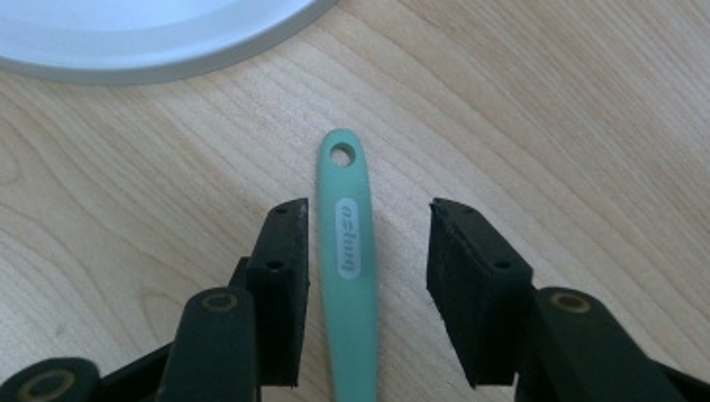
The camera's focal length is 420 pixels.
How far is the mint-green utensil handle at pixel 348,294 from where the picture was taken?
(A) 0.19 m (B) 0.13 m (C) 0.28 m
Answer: B
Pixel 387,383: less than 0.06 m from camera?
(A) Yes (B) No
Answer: B
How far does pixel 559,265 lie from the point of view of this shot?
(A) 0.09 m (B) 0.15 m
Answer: B
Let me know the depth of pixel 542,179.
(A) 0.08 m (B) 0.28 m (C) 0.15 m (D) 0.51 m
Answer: C
